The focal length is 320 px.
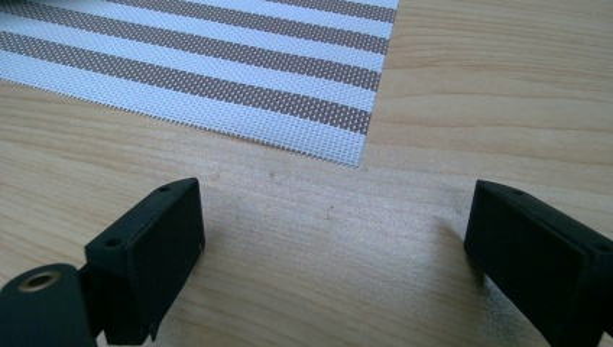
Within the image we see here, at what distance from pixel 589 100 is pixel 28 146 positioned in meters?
0.23

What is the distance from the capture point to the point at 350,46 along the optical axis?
0.472 feet

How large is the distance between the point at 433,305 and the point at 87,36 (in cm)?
18.5

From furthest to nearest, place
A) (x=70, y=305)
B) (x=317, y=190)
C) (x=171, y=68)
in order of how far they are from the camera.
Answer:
1. (x=171, y=68)
2. (x=317, y=190)
3. (x=70, y=305)

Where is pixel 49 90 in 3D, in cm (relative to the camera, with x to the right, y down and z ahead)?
(-11.0, -3.6, 13.3)

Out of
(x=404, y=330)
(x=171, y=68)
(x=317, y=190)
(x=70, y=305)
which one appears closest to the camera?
(x=70, y=305)

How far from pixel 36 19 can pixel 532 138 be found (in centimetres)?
23.2

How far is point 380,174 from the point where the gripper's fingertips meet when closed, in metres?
0.02

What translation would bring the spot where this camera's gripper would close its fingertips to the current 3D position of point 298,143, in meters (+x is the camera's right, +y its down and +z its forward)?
(-0.012, -0.018, 0.007)

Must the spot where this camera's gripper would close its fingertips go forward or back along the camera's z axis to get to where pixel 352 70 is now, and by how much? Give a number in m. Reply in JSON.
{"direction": "forward", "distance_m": 0.025}

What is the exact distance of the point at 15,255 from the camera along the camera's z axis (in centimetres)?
10.1

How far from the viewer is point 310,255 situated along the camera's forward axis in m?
0.10

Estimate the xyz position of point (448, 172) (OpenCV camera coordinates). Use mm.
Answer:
(52, 0, 114)

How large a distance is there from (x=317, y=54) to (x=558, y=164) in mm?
105

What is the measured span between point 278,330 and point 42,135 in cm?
11.8

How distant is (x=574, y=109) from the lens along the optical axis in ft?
0.42

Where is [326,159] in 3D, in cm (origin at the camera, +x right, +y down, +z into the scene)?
(0.7, -0.5, 11.7)

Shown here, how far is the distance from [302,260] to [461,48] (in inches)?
4.78

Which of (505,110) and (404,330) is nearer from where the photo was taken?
(404,330)

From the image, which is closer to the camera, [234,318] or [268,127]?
[234,318]

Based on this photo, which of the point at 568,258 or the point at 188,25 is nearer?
the point at 568,258

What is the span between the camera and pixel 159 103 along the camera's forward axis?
5.08 inches

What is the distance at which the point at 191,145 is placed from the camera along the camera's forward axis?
120mm

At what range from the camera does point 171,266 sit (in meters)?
0.07

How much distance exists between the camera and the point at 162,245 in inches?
2.64

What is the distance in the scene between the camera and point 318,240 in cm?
10.3

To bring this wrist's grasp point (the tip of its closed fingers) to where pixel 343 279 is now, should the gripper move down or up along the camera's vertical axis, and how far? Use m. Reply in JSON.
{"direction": "down", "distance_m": 0.026}
